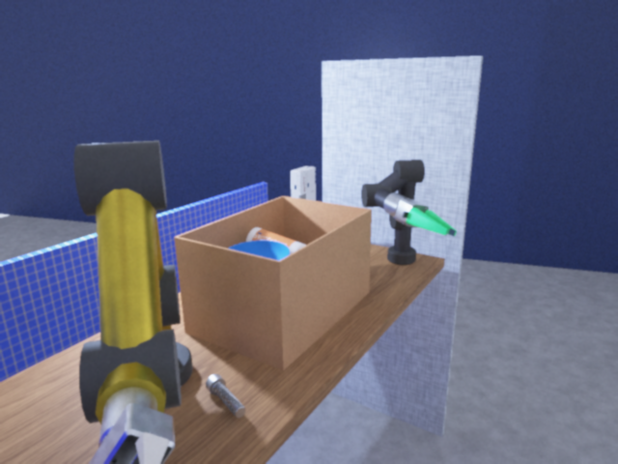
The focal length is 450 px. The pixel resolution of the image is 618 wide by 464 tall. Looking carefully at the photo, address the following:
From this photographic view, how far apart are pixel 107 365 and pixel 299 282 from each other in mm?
372

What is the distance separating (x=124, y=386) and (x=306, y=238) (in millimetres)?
713

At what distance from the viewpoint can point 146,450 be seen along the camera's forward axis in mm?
433

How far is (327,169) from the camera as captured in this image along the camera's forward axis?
5.509 feet

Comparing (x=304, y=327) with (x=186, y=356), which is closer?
(x=186, y=356)

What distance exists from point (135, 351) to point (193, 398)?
9.06 inches

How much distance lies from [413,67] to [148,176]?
3.377ft

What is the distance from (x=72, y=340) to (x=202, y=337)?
39.8 centimetres

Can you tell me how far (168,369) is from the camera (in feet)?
1.935

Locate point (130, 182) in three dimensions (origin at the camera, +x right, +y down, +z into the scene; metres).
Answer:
(-0.254, -0.071, 0.649)

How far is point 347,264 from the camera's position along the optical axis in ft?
3.338

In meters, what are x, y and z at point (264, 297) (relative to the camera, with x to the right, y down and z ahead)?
(-0.082, 0.118, 0.826)

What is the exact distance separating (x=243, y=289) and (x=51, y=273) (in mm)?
513

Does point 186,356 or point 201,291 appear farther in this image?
point 201,291

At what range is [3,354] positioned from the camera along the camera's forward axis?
3.244 feet

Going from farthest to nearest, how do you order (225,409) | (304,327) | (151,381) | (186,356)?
(304,327), (186,356), (225,409), (151,381)

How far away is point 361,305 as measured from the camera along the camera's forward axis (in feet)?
3.577

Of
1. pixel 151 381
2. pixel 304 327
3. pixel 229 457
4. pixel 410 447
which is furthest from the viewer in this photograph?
pixel 410 447

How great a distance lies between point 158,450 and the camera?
441mm

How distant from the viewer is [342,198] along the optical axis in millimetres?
1680

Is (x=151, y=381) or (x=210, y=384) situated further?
(x=210, y=384)

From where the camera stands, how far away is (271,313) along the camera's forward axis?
0.827 m

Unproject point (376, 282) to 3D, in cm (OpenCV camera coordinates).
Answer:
(17.9, 13.5, 121.2)
